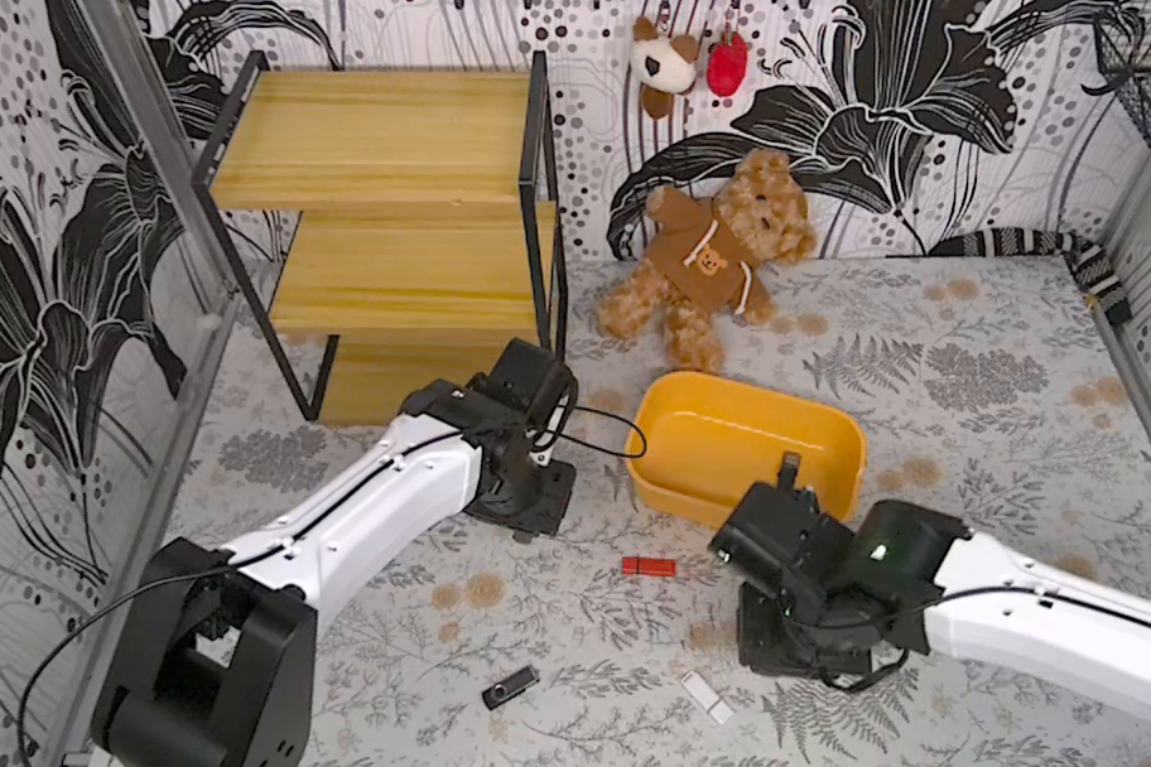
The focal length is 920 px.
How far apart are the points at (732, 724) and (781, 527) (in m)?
0.333
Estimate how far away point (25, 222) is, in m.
0.858
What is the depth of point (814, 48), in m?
1.044
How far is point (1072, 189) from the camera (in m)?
1.188
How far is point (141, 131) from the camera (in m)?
1.063
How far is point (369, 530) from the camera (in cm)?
53.4
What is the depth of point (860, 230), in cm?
123.7
